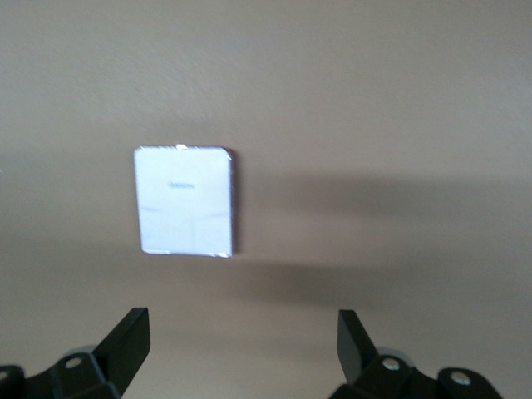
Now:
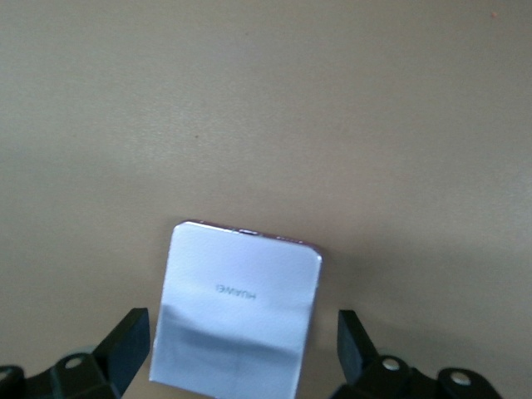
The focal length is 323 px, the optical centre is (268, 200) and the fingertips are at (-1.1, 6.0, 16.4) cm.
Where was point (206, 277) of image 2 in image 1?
[161, 180]
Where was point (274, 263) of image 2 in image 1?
[201, 163]
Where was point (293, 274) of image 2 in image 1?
[214, 168]
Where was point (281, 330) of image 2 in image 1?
[213, 204]
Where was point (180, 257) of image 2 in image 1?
[142, 170]
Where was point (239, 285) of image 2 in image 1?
[183, 181]
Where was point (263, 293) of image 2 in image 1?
[198, 183]
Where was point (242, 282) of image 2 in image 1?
[184, 179]
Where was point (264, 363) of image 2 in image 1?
[208, 226]
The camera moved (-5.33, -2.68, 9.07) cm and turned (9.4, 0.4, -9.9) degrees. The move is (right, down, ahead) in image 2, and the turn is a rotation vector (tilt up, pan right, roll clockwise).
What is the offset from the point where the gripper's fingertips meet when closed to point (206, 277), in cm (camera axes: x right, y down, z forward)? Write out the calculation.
Match in image 1: (161, 180)
Lens distortion: small
Corrected for the turn = (161, 180) rotated by (-9.4, -0.4, 9.9) degrees = (159, 215)
Parallax in y = 215 - 277 = -62 px
Pixels from centre = 215 - 200 = 15 px
Depth = (focal length * move down - pixels from centre * move ahead) / parallax = (323 * (-2.68) - 15 * 9.07) / (-62) = (-865.64 - 136.05) / (-62) = -1001.69 / (-62) = 16.2 cm
Right of the camera = (x - centre x) * depth / focal length = (206 - 268) * 16.2 / 323 = -3.1 cm
Down from the camera = (y - centre y) * depth / focal length = (277 - 200) * 16.2 / 323 = 3.9 cm
Offset = (right, down, depth) - fingertips = (-3.1, 3.9, 16.2) - (-1.1, 6.0, 16.4) = (-2.0, -2.1, -0.2) cm
If I closed now, would that point be between the fingertips? no
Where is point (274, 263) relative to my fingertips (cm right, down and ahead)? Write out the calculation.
Match in image 1: (201, 163)
Lens distortion: small
Corrected for the turn = (201, 163) rotated by (-9.4, -0.4, 9.9) degrees = (202, 205)
Parallax in x = 202 - 274 = -72 px
Pixels from centre = 202 - 268 = -66 px
Depth = (focal length * move right - pixels from centre * move ahead) / parallax = (323 * (-5.33) - (-66) * 9.07) / (-72) = (-1721.59 - (-598.62)) / (-72) = -1122.97 / (-72) = 15.6 cm
Right of the camera = (x - centre x) * depth / focal length = (274 - 268) * 15.6 / 323 = 0.3 cm
Down from the camera = (y - centre y) * depth / focal length = (263 - 200) * 15.6 / 323 = 3.0 cm
Offset = (right, down, depth) - fingertips = (0.3, 3.0, 15.6) - (-1.1, 6.0, 16.4) = (1.4, -3.0, -0.8) cm
If I closed now, would that point be between the fingertips? no
